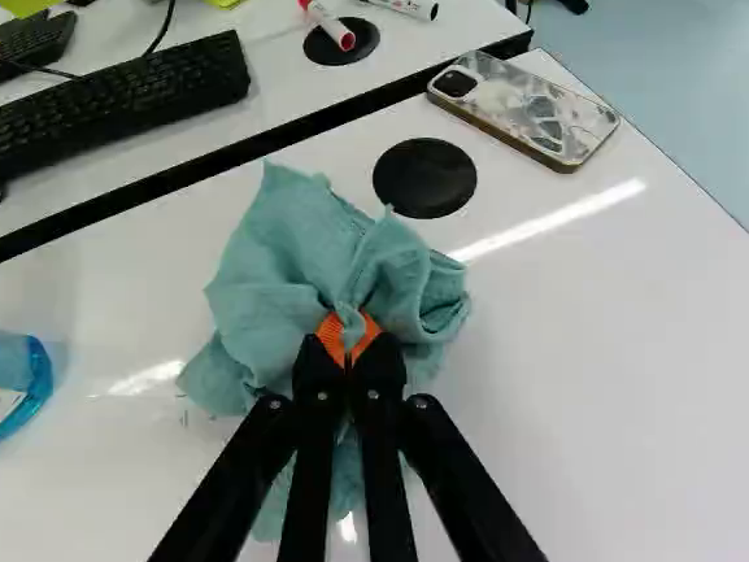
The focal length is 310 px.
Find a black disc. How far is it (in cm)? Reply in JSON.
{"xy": [425, 175], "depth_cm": 27.4}
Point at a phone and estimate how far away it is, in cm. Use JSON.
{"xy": [557, 126], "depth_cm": 26.9}
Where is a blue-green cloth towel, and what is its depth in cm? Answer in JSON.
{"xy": [305, 256], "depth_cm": 15.1}
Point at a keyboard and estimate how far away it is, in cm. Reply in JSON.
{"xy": [127, 97], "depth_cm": 31.8}
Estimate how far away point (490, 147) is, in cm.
28.1
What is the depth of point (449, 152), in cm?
28.1
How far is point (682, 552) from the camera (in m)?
0.153
